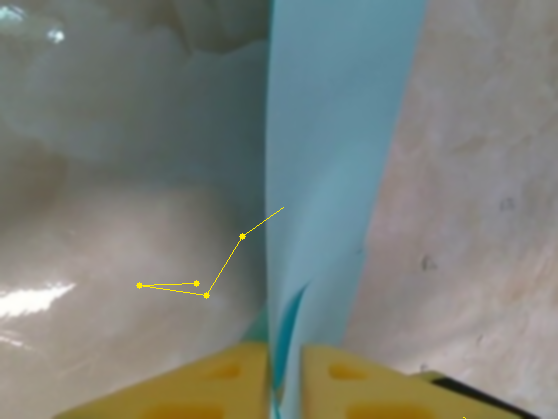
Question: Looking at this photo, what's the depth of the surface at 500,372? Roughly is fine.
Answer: About 296 millimetres.

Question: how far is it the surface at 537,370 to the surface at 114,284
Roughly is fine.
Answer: About 300 millimetres.

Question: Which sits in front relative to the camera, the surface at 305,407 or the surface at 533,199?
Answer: The surface at 305,407.

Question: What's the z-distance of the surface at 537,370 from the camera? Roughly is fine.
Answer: About 338 millimetres.

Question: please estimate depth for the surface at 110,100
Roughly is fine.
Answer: About 107 millimetres.

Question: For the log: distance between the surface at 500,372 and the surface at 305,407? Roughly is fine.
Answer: About 256 millimetres.

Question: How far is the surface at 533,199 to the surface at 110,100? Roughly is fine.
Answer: About 208 millimetres.

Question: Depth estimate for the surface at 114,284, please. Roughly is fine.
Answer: About 123 millimetres.

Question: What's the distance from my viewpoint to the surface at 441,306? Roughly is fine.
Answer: About 227 millimetres.

